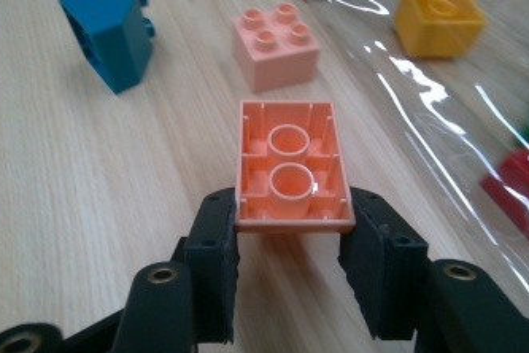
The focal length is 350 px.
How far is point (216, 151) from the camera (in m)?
0.145
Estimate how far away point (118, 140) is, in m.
0.146
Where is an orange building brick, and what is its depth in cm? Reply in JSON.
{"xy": [291, 167], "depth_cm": 8.1}
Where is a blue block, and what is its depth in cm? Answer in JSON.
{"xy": [111, 38], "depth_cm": 13.6}
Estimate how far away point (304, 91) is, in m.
0.164
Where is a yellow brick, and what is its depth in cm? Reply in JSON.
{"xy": [439, 26], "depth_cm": 16.1}
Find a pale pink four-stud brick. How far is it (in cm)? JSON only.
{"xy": [275, 45], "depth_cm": 14.9}
